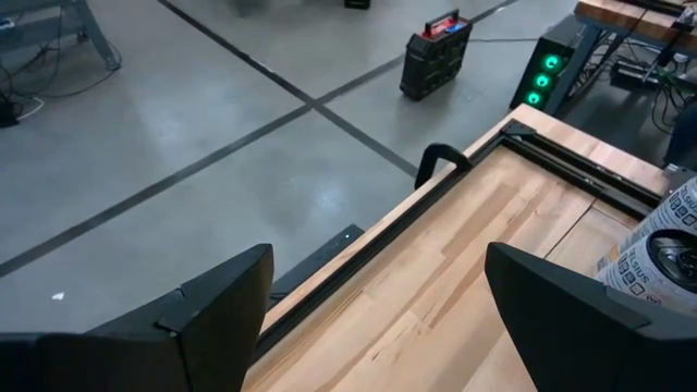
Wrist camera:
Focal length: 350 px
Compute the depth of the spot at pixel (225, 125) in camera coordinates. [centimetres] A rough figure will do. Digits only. 212
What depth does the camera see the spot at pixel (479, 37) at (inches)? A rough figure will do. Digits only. 116
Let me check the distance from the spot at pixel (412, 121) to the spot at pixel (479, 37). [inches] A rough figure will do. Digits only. 53
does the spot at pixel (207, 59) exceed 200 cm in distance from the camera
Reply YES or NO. YES
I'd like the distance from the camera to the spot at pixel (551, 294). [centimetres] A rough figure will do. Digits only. 8
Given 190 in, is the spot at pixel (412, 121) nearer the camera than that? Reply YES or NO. YES
